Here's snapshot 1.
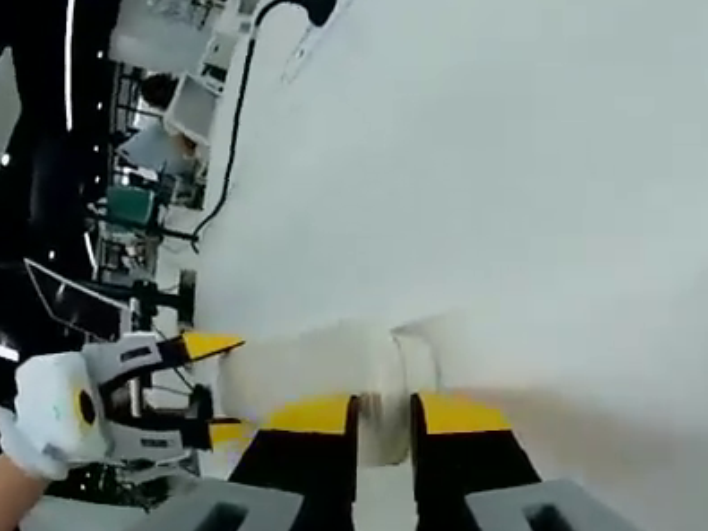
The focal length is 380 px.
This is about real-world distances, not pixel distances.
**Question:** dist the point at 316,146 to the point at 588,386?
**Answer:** about 245 mm

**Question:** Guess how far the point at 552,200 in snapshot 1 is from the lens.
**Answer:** about 110 mm

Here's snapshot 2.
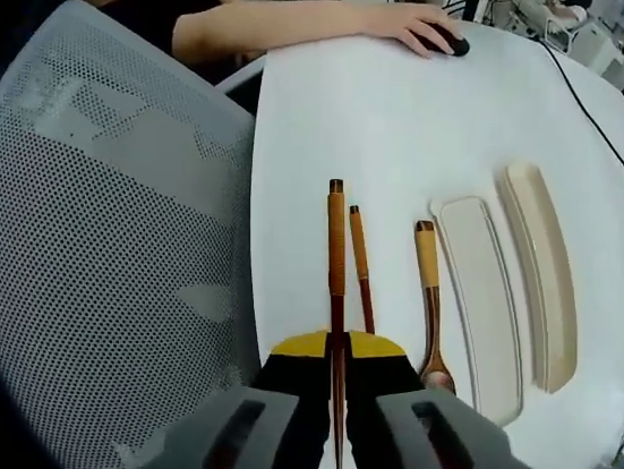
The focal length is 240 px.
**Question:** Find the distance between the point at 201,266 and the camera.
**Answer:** about 199 mm

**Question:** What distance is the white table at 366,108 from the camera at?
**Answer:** about 222 mm

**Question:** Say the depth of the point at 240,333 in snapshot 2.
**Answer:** about 224 mm

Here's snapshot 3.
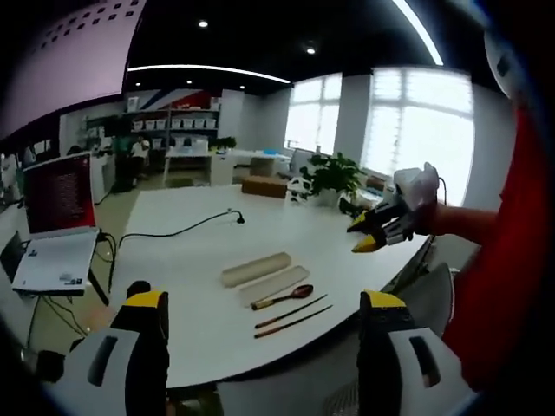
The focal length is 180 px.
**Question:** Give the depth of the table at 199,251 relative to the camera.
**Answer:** about 593 mm

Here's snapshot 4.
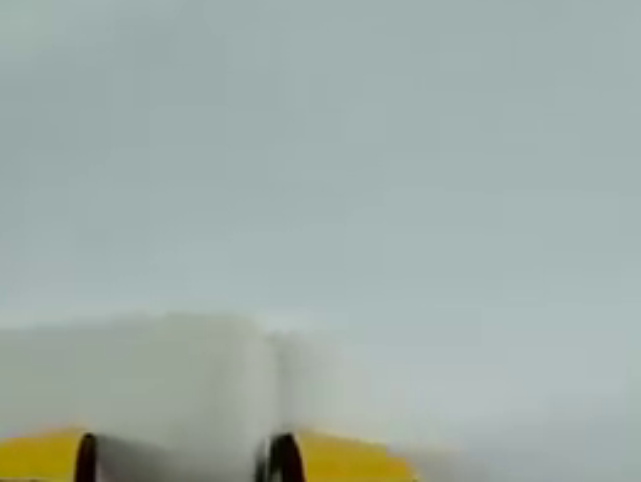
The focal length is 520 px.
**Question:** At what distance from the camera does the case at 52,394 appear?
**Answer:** about 123 mm

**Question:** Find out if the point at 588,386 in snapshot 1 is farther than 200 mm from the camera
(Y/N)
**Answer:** N

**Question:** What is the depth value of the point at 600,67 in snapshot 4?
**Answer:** about 143 mm

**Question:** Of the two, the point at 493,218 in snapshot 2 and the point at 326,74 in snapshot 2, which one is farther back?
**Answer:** the point at 326,74 in snapshot 2

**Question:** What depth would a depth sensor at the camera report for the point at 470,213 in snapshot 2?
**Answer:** about 178 mm

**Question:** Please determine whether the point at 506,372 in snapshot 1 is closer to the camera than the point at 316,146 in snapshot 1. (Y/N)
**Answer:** Y

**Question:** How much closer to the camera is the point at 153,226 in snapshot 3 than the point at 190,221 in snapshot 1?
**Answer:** 1399 mm

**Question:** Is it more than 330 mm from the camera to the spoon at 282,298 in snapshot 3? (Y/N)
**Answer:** Y

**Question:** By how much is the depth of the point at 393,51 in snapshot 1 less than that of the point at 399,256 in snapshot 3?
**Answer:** 484 mm

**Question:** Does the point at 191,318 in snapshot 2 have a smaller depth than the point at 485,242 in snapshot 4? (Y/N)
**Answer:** N

